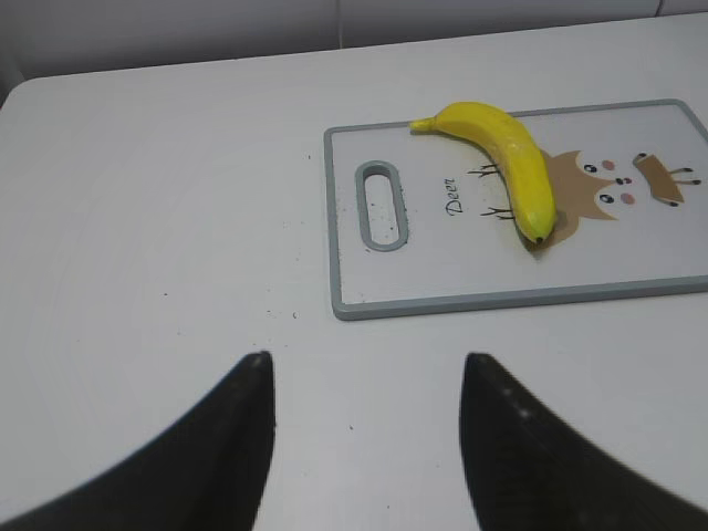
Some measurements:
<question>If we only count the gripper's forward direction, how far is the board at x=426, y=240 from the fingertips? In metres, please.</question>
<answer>0.317 m.</answer>
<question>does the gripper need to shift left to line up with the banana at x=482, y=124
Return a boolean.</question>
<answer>False</answer>
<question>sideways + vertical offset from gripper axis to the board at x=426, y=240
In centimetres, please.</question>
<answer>Right: 5.3 cm, down: 7.5 cm.</answer>
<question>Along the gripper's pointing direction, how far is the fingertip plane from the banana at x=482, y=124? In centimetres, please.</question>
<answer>39.8 cm.</answer>
